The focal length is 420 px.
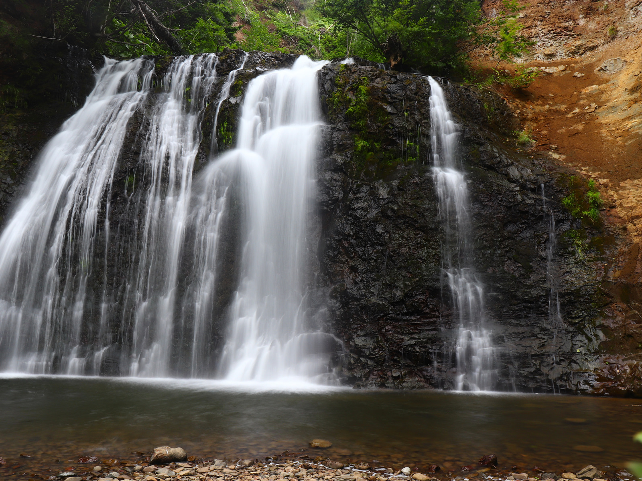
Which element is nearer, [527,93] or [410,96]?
[410,96]

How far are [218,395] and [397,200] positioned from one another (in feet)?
17.7

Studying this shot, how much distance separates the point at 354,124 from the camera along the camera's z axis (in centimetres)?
1051

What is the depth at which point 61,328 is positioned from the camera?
32.2 feet

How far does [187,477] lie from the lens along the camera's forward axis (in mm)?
3818

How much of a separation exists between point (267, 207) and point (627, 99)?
1033cm

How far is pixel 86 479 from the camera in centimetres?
371

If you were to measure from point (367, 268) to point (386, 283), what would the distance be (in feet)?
1.71

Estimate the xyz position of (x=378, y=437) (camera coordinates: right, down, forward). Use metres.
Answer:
(0.67, 2.30, 4.98)

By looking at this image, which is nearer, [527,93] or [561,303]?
[561,303]

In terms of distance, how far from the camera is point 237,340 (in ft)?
30.4

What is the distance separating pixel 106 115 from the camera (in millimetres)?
12680

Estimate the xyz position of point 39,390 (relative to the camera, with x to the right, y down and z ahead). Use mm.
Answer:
(-4993, 2661, 7386)

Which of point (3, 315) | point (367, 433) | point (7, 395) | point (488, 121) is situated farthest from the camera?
point (488, 121)

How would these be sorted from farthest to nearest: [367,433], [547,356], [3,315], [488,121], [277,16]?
[277,16] > [488,121] > [3,315] > [547,356] > [367,433]

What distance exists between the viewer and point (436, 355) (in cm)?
837

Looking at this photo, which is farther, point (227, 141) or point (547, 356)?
point (227, 141)

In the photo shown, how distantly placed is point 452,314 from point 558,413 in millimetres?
2727

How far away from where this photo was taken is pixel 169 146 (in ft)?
38.5

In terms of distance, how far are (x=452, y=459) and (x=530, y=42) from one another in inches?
620

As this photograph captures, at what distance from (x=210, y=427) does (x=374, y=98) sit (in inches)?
333

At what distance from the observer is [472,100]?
11.6 meters

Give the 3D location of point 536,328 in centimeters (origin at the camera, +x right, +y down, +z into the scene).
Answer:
(430, 175, 857)
